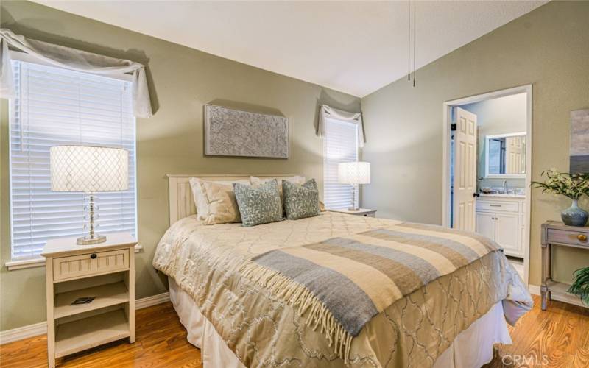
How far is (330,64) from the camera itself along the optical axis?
11.0 ft

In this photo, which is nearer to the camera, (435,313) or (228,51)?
(435,313)

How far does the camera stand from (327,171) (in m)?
3.98

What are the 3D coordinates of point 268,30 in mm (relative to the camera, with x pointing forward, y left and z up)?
(2611, 247, 1451)

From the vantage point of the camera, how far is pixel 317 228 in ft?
6.93

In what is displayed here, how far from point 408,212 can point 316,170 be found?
1.42 metres

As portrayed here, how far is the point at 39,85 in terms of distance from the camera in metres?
2.05

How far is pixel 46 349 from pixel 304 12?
325 centimetres

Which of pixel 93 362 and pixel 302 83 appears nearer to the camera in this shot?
pixel 93 362

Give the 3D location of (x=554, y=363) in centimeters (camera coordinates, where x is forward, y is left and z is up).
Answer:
(173, -162, -113)

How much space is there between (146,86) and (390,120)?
3.14 metres

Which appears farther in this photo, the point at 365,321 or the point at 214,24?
the point at 214,24

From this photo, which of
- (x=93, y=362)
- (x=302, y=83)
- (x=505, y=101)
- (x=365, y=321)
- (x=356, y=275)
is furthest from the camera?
(x=505, y=101)

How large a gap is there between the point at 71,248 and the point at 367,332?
72.6 inches

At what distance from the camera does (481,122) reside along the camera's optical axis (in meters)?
4.53

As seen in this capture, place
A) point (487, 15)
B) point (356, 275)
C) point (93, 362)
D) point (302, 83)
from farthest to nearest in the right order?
point (302, 83) → point (487, 15) → point (93, 362) → point (356, 275)

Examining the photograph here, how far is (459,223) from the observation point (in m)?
3.54

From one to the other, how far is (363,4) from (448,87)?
1.68 metres

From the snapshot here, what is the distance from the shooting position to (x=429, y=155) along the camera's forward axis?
364 centimetres

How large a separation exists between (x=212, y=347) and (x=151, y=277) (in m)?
1.29

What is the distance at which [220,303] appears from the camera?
1.41 metres

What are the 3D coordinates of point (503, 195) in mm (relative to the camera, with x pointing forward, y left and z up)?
(3906, -2950, -161)

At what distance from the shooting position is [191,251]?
1.86 meters
